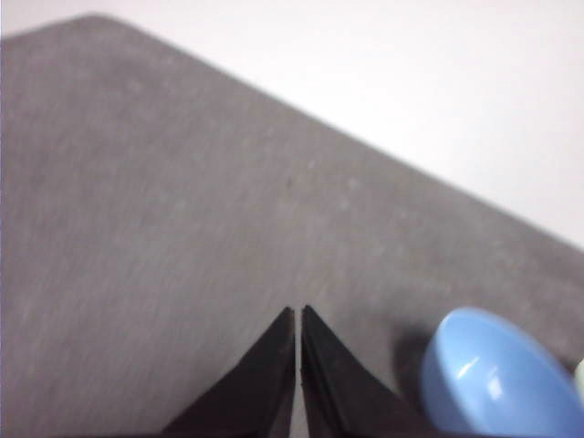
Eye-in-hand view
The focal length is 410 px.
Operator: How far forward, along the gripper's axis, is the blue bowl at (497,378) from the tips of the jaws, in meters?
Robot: 0.17
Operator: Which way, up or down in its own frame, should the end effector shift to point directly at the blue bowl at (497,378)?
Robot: down
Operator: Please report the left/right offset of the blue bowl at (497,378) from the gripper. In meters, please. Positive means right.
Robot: 0.16
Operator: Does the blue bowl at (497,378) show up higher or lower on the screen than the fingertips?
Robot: lower
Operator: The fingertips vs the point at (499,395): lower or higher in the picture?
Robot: higher
